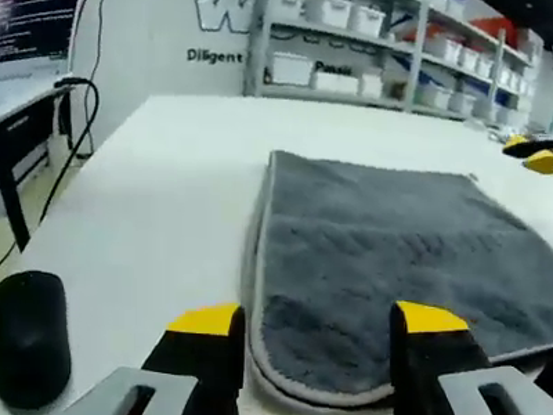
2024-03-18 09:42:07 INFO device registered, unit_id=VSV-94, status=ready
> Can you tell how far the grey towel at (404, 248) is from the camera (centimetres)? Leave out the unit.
23.2
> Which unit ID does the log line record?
VSV-94
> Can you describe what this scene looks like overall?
A folded grey cloth lies on a white table, with black and yellow gripper fingers in the foreground. A dark rounded object sits at the left edge, and shelves filled with white bins stand along the wall behind the table.
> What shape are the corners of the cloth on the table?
The corner nearest the camera is rounded.
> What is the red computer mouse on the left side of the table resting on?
The mouse-like object on the left is black, not red, and it rests directly on the white tabletop.
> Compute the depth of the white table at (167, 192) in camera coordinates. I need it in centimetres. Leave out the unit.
32.1
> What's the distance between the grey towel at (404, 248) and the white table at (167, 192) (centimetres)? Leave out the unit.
25.4
